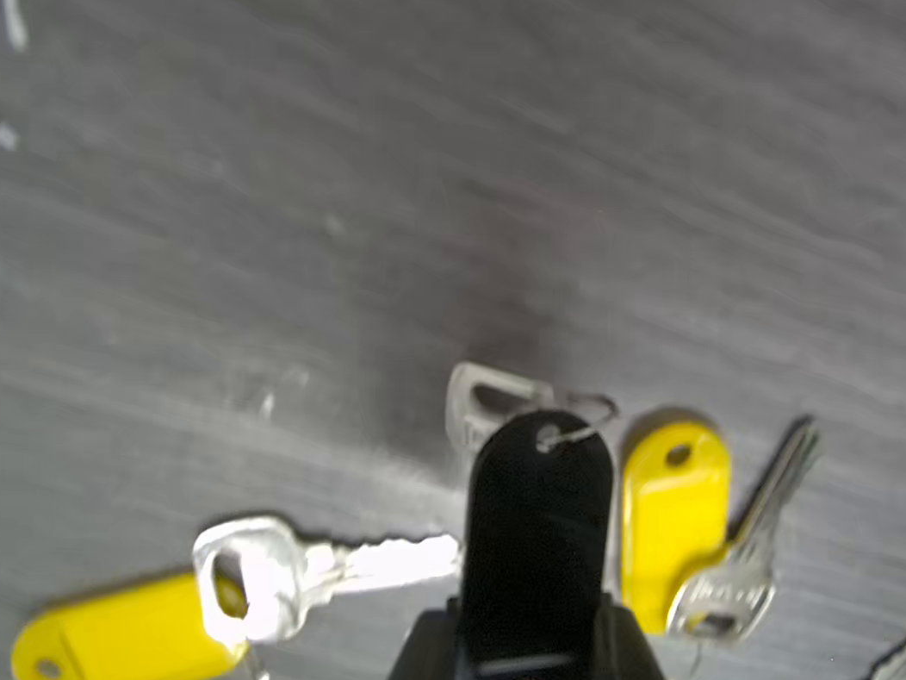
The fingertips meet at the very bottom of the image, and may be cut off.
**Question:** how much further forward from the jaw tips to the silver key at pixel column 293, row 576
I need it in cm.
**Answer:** 2.0 centimeters.

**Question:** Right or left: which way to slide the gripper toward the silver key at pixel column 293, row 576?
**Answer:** Going by the photo, left.

